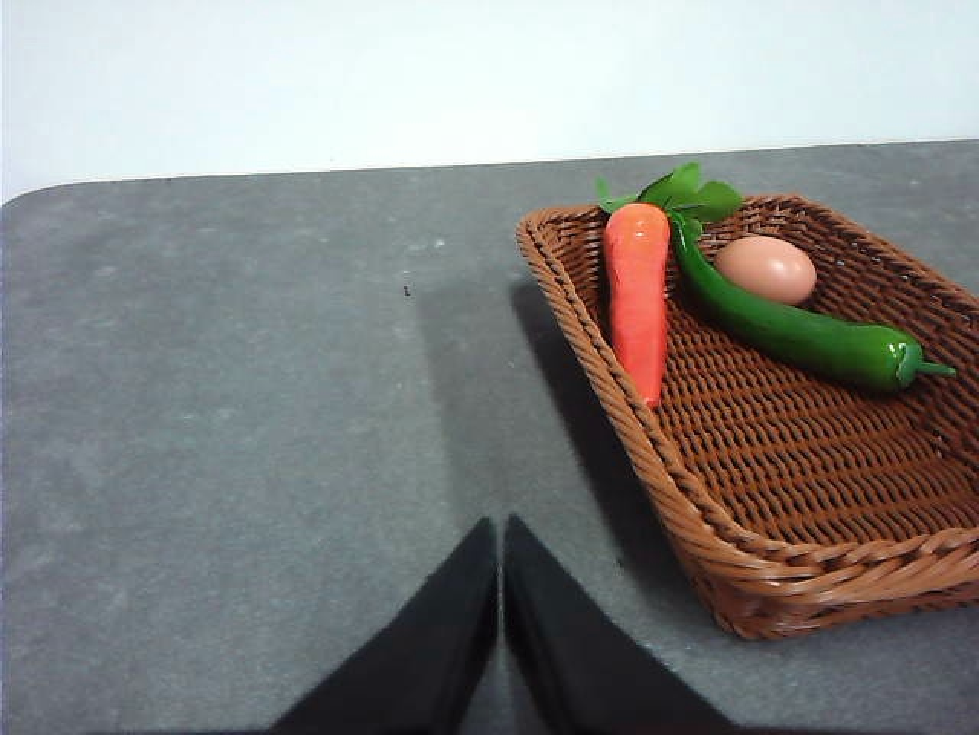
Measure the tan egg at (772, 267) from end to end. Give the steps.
True size ≈ 5.7 cm
Opposite edges: (722, 249), (815, 284)
Size in pixels = √((815 - 722)² + (284 - 249)²) = 99 px
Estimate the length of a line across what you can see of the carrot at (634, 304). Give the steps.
True size ≈ 2.8 cm
Opposite edges: (611, 304), (664, 304)
Size in pixels = 664 - 611 = 53 px
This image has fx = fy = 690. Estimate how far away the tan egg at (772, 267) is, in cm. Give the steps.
Distance = focal length · true size / size in pixels = 690 · 5.7 / 99 = 39.7 cm
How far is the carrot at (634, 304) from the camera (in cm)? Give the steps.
Distance = focal length · true size / size in pixels = 690 · 2.8 / 53 = 36.5 cm
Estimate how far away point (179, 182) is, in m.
0.67
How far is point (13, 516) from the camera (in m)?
0.30
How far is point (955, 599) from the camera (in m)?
0.24
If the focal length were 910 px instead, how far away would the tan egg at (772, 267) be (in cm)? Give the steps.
Distance = focal length · true size / size in pixels = 910 · 5.7 / 99 = 52.4 cm
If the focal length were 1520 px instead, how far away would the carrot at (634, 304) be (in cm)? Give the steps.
Distance = focal length · true size / size in pixels = 1520 · 2.8 / 53 = 80.3 cm
